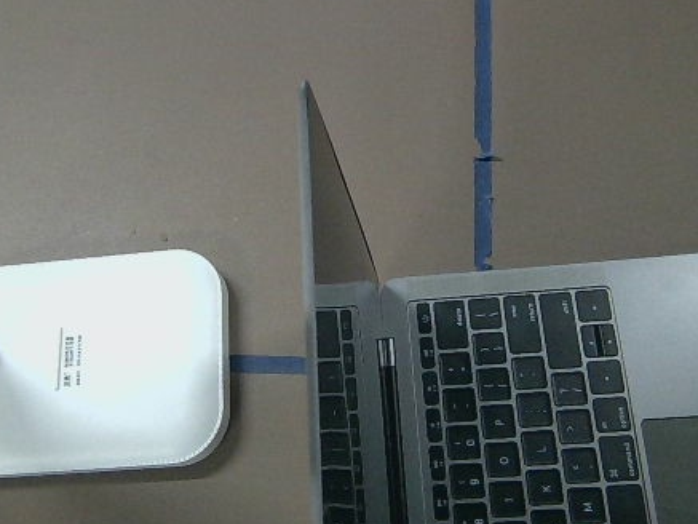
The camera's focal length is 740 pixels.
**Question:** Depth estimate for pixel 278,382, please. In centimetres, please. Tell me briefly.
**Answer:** Close to 41cm.

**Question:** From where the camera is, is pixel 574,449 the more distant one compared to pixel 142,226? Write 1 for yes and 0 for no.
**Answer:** 0

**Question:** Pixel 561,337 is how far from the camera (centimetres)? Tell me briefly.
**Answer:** 40cm or so.

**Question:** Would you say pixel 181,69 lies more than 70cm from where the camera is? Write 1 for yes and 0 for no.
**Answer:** 0

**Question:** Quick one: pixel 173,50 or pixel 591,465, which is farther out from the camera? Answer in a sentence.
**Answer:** Pixel 173,50 is further away.

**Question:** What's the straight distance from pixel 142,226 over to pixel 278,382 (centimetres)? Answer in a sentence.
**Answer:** I'd say 13cm.

